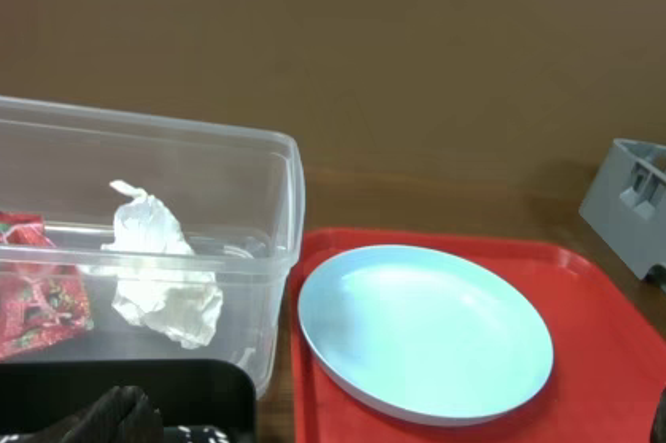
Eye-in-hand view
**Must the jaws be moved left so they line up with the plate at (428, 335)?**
no

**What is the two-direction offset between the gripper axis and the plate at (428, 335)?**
1.6 cm to the right, 16.6 cm down

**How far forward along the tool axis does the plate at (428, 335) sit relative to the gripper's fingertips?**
roughly 23.9 cm

